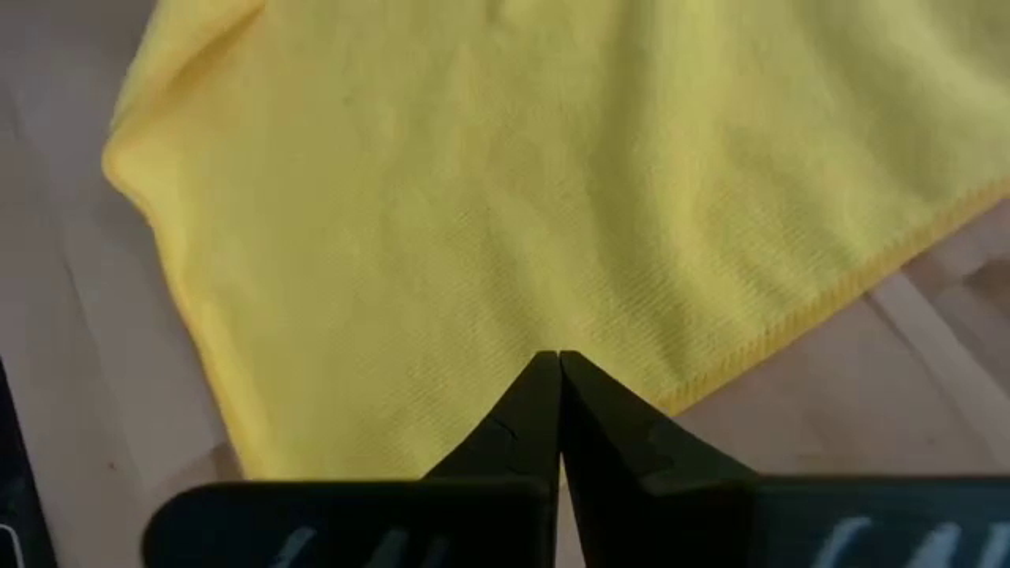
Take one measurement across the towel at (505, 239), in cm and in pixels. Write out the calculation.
Real span ≈ 26.4 cm
Opposite edges: (157, 239), (936, 239)
Apparent span = 936 − 157 = 779 px
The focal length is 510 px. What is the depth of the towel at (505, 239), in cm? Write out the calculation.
Depth = focal length × real span / apparent span = 510 × 26.4 / 779 = 17.3 cm
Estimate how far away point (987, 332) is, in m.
0.13
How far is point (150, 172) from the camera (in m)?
0.21
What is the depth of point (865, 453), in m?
0.14
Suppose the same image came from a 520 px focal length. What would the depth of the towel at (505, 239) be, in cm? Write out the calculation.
Depth = focal length × real span / apparent span = 520 × 26.4 / 779 = 17.6 cm
